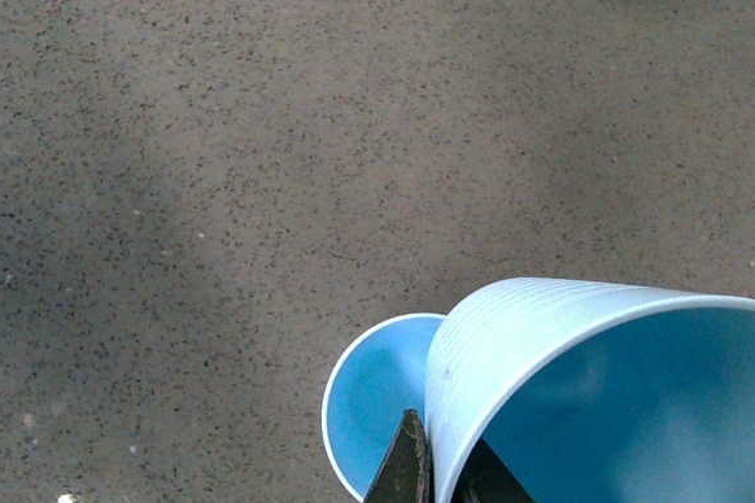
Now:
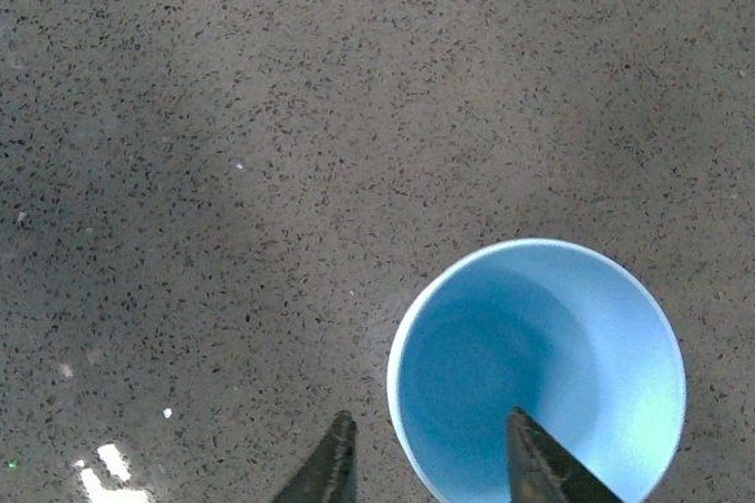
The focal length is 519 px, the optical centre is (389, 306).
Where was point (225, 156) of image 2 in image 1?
[188, 226]
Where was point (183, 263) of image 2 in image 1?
[150, 317]
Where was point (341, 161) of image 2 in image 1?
[287, 230]
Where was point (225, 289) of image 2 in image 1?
[186, 339]
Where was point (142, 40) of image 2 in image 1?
[120, 132]
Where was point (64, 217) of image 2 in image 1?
[46, 278]
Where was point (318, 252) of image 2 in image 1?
[267, 306]
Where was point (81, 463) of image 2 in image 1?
[53, 495]
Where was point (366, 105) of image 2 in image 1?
[308, 185]
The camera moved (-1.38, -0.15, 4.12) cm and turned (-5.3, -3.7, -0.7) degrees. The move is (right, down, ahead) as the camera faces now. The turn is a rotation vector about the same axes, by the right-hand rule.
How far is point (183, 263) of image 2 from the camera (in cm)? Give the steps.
Same point in image 1: (150, 317)
Lens distortion: small
With the camera's turn undone = (150, 317) rotated by (5.3, 3.7, 0.7) degrees = (189, 267)
Parallax in x = 189 - 183 = 6 px, too small to triangulate
Depth by eye ≈ 21.1 cm
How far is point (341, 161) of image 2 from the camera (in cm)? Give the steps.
Same point in image 1: (287, 230)
Lens distortion: small
With the camera's turn undone = (287, 230) rotated by (5.3, 3.7, 0.7) degrees = (321, 180)
Parallax in x = 321 - 341 = -20 px
Pixels from centre = 321 - 389 = -68 px
Depth = (focal length * move right - pixels from centre * move ahead) / parallax = (519 * (-1.38) - (-68) * 4.12) / (-20) = (-716.22 - (-280.16)) / (-20) = -436.06 / (-20) = 21.8 cm
